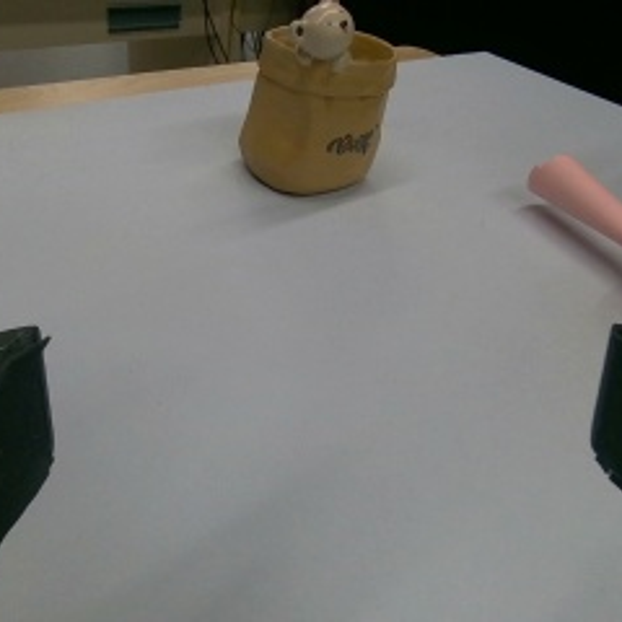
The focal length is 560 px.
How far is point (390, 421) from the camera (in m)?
0.211
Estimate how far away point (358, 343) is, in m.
0.241
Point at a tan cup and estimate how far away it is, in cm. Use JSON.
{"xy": [309, 136], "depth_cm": 30.8}
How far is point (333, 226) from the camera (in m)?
0.313
